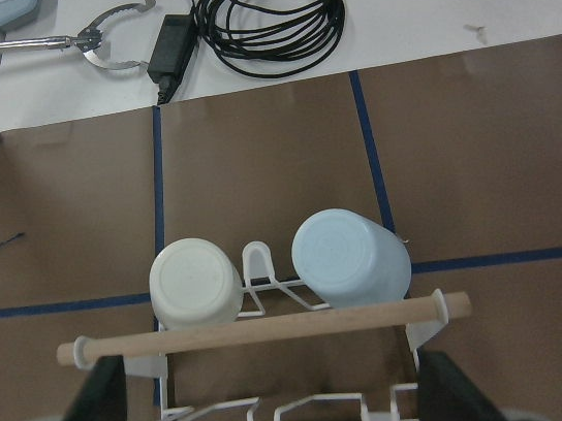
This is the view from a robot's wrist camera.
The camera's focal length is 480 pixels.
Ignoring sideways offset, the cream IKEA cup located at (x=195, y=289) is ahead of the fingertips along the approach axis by 159 mm.
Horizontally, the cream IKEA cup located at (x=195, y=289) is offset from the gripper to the left.
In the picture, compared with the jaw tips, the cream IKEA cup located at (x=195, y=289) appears higher.
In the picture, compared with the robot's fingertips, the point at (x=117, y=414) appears lower.
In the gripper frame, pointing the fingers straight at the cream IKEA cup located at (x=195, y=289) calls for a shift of 38 mm left and 26 mm down.
